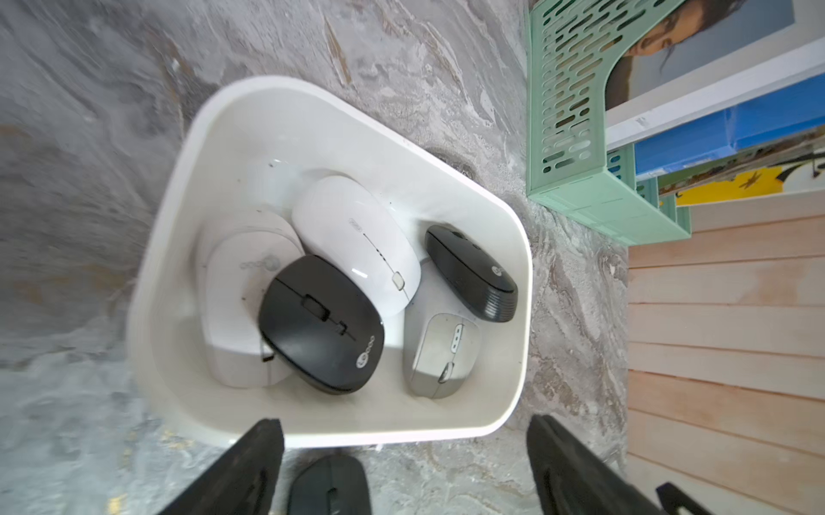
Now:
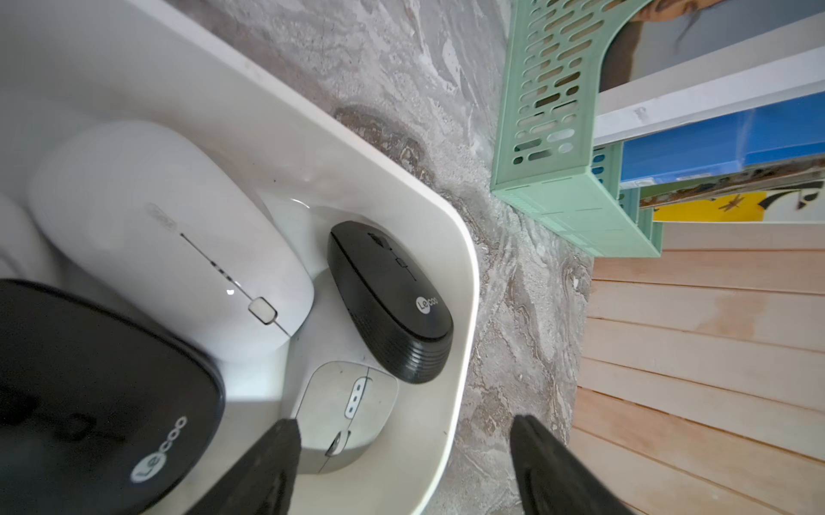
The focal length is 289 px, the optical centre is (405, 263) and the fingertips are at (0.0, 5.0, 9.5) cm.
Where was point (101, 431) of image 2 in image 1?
[348, 333]
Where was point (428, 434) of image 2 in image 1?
[507, 368]
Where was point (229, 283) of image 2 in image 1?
[384, 262]
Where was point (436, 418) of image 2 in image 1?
[511, 354]
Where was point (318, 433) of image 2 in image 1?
[434, 363]
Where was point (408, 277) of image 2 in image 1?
[483, 254]
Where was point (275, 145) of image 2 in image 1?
[402, 179]
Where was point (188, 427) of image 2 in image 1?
[374, 342]
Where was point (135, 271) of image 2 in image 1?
[342, 255]
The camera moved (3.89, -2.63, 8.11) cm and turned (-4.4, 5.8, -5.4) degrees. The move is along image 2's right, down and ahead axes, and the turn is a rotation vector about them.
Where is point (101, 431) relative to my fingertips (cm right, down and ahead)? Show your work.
Same point in image 1: (348, 333)
Lens distortion: small
With the camera's turn undone = (348, 333) rotated by (4.4, -5.8, 5.4) degrees = (313, 304)
Parallax in x = 313 - 101 = 212 px
Pixels from centre = 313 - 405 = -92 px
Depth = (focal length · move right - pixels from centre · move ahead) / parallax = (289 · 3.89 - (-92) · 8.11) / 212 = (1124.21 - (-746.12)) / 212 = 1870.33 / 212 = 8.8 cm
Right of the camera ≈ -9.3 cm
Down from the camera ≈ 4.8 cm
Offset = (right, down, depth) - fingertips = (-9.3, 4.8, 8.8) - (0.0, 5.0, 9.5) = (-9.3, -0.2, -0.7) cm
Between the fingers? no
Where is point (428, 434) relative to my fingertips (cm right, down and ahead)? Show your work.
Same point in image 1: (507, 368)
Lens distortion: small
With the camera's turn undone = (507, 368) rotated by (4.4, -5.8, 5.4) degrees = (464, 348)
Parallax in y = 348 - 434 = -86 px
Pixels from centre = 348 - 263 = 85 px
Depth = (focal length · move down - pixels from centre · move ahead) / parallax = (289 · (-2.63) - 85 · 8.11) / (-86) = (-760.07 - 689.35) / (-86) = -1449.42 / (-86) = 16.9 cm
Right of the camera ≈ 1.4 cm
Down from the camera ≈ 9.4 cm
Offset = (right, down, depth) - fingertips = (1.4, 9.4, 16.9) - (0.0, 5.0, 9.5) = (1.4, 4.4, 7.4) cm
Between the fingers? no
